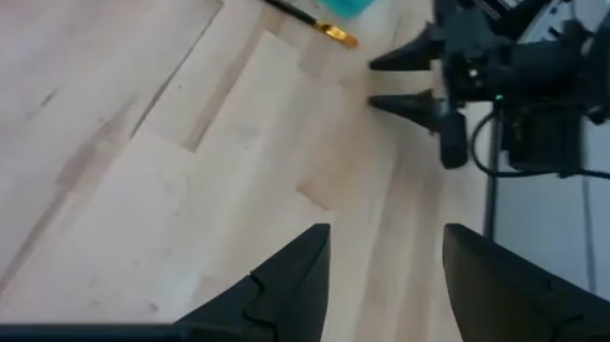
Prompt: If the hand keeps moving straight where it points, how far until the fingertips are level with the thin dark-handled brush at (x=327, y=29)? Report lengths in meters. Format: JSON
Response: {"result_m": 0.371}

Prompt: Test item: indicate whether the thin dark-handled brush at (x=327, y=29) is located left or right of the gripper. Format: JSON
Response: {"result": "left"}

